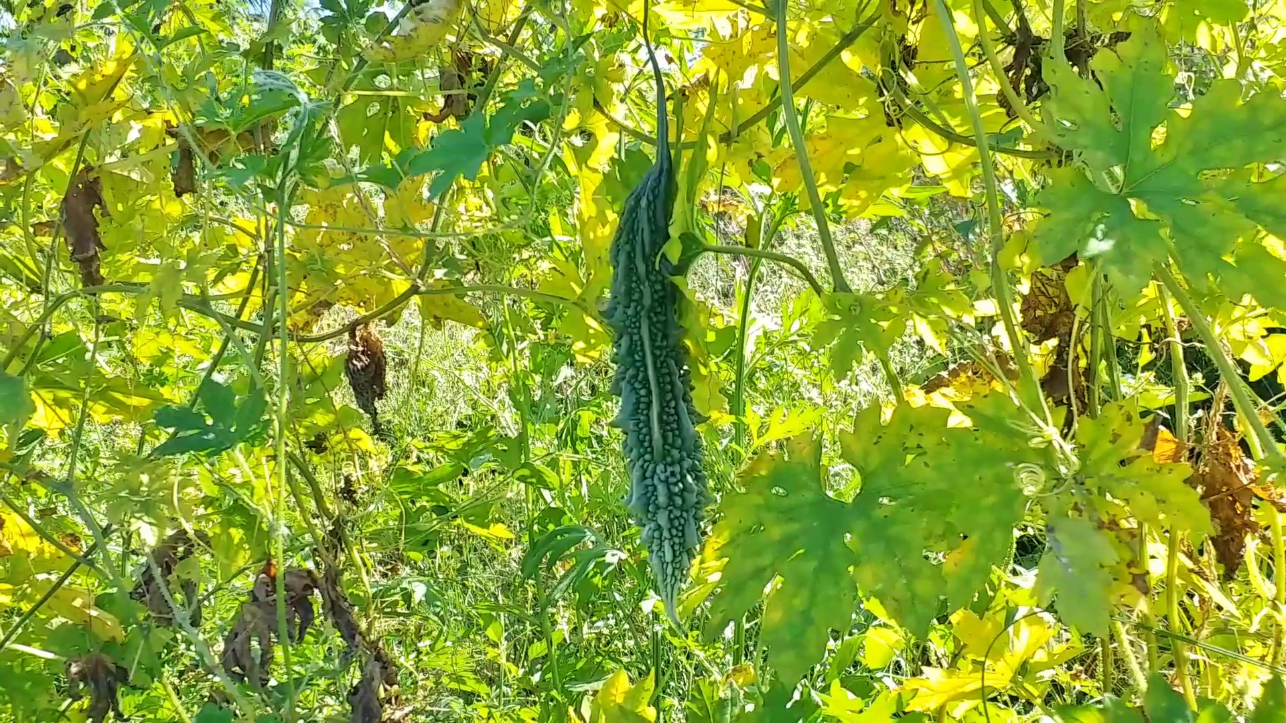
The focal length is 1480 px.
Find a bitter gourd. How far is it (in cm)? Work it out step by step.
Pixel: (654, 371)
Endpoints: (643, 21), (674, 618)
Size in pixels = √((674 − 643)² + (618 − 21)²) = 598 px
Actual size ≈ 28.0 cm
Distance from the camera = focal length × actual size / size in pixels = 1480 × 28.0 / 598 = 69.3 cm
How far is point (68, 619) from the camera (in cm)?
92.3
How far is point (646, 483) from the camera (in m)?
0.693
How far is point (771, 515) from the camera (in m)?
0.665
